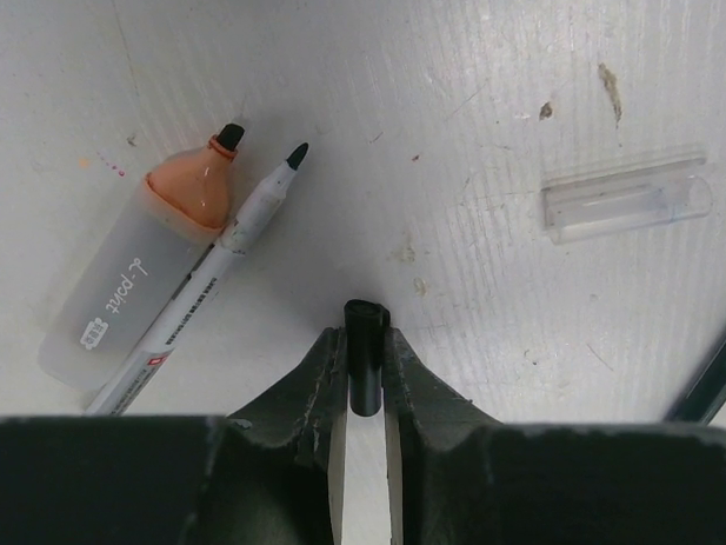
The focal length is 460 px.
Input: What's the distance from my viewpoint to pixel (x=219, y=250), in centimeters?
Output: 13.0 centimeters
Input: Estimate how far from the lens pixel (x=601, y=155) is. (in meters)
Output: 0.124 meters
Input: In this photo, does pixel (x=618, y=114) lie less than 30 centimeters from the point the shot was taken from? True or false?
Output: true
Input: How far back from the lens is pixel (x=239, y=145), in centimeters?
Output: 12.5 centimeters
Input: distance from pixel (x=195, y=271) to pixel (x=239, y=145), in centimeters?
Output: 3.8 centimeters
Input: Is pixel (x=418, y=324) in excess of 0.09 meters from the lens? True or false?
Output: true
